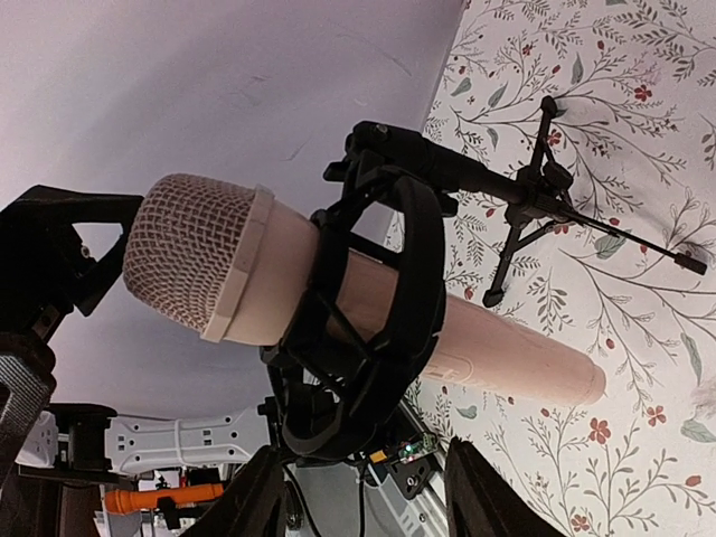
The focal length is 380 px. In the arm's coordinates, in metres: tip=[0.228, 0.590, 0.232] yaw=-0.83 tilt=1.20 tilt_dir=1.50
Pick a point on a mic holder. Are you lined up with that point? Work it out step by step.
Mic holder: at (354, 380)
Spot straight below the gripper: (649, 387)
Gap right in the image ≈ -0.004 m
Gap up in the image ≈ 0.022 m
Image right, in the arm's axes = (cos(yaw), sin(yaw)) = (cos(-0.83), sin(-0.83)) = (0.675, -0.738)
Image up, in the arm's axes = (-sin(yaw), cos(yaw)) = (0.738, 0.675)
Move = gap right × image right + gap up × image up = -0.004 × (0.675, -0.738) + 0.022 × (0.738, 0.675) = (0.014, 0.018) m
Target = tip + move = (0.228, 0.590) + (0.014, 0.018) = (0.242, 0.608) m
Length of the move = √(0.014² + 0.018²) = 0.023 m
Lined up (within 0.02 m)? 0.023 ≥ 0.02, so no
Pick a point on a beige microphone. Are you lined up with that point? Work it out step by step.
Beige microphone: at (219, 256)
Spot straight below the gripper: (649, 387)
Gap right in the image ≈ -0.001 m
Gap up in the image ≈ 0.052 m
Image right, in the arm's axes = (cos(yaw), sin(yaw)) = (cos(-0.83), sin(-0.83)) = (0.675, -0.738)
Image up, in the arm's axes = (-sin(yaw), cos(yaw)) = (0.738, 0.675)
Move = gap right × image right + gap up × image up = -0.001 × (0.675, -0.738) + 0.052 × (0.738, 0.675) = (0.038, 0.036) m
Target = tip + move = (0.228, 0.590) + (0.038, 0.036) = (0.266, 0.626) m
Length of the move = √(0.038² + 0.036²) = 0.052 m
Lined up (within 0.02 m)? 0.052 ≥ 0.02, so no
